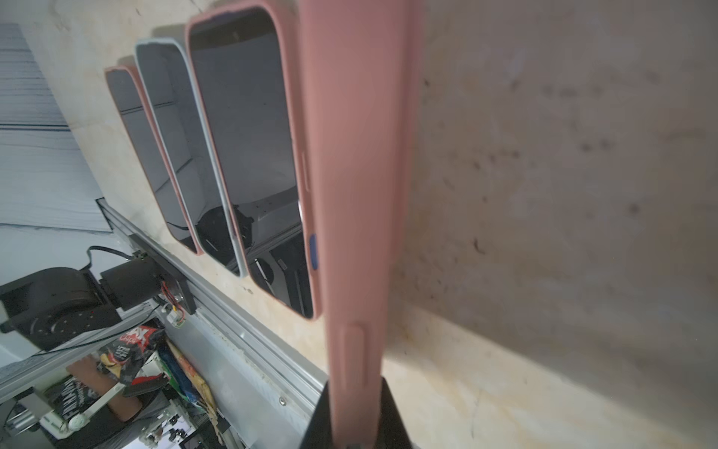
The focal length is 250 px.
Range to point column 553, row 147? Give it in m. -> approx. 0.06 meters
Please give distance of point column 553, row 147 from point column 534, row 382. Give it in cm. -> approx. 8 centimeters
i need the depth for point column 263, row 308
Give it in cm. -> approx. 22 centimeters
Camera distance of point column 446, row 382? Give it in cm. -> approx. 12 centimeters
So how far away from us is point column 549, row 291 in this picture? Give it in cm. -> approx. 7 centimeters
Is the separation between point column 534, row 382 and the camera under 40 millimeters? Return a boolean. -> false
